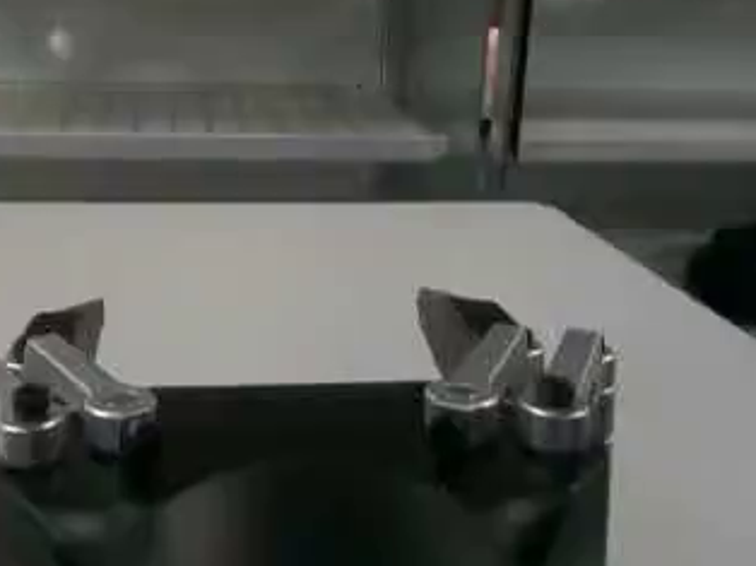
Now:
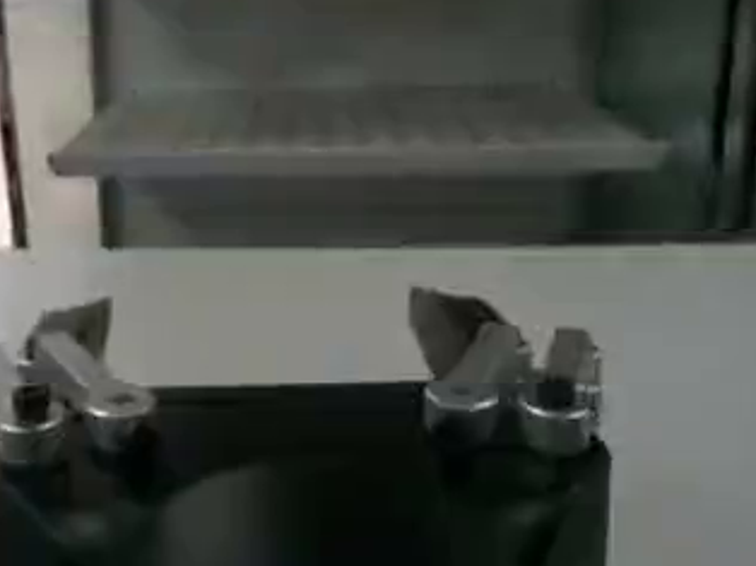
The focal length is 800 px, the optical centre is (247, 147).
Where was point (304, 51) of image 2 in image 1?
[122, 44]
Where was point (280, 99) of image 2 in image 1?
[96, 89]
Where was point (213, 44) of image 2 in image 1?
[30, 32]
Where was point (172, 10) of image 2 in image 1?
out of view
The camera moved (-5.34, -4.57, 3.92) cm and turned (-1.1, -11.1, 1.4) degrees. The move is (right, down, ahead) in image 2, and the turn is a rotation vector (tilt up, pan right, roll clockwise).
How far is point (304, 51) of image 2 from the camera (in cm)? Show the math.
Same point in image 1: (122, 44)
Lens distortion: small
Without the rotation = (122, 44) rotated by (1.1, 11.1, -1.4) degrees = (275, 31)
Shift in x = 275 - 304 = -29 px
Pixels from centre = 275 - 247 = 28 px
Depth = (focal length · move right - pixels from centre · move ahead) / shift = (800 · (-5.34) - 28 · 3.92) / (-29) = (-4272 - 109.76) / (-29) = -4381.76 / (-29) = 151.1 cm
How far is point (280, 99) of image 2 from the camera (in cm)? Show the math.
Same point in image 1: (96, 89)
Lens distortion: small
Without the rotation = (96, 89) rotated by (1.1, 11.1, -1.4) degrees = (251, 76)
Shift in x = 251 - 280 = -29 px
Pixels from centre = 251 - 247 = 4 px
Depth = (focal length · move right - pixels from centre · move ahead) / shift = (800 · (-5.34) - 4 · 3.92) / (-29) = (-4272 - 15.68) / (-29) = -4287.68 / (-29) = 147.9 cm
